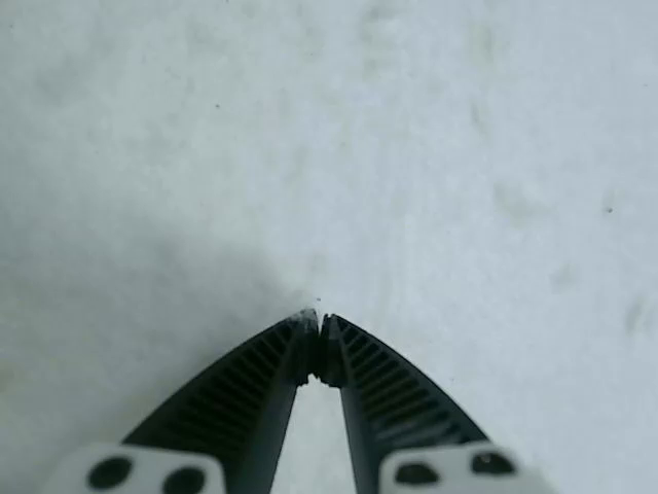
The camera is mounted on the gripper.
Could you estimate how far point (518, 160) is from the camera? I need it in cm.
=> Maybe 16.6 centimeters.
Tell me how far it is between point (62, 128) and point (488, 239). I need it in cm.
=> Somewhere around 13.3 centimeters.
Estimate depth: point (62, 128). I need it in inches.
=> About 4.8 inches from the camera.
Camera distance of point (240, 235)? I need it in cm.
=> 13.4 centimeters.
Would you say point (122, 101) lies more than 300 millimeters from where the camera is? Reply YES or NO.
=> NO
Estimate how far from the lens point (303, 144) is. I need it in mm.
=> The depth is 140 millimeters.
